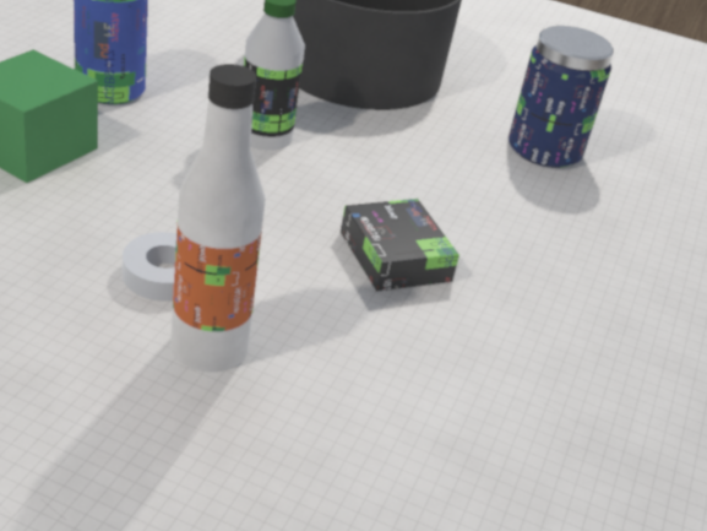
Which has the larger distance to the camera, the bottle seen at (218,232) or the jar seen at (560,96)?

The jar.

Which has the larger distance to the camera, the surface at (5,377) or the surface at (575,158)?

The surface at (575,158).

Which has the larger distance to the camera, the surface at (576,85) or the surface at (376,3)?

The surface at (376,3).

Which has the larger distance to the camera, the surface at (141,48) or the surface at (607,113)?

The surface at (607,113).

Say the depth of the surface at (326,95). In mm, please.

Approx. 1146 mm.

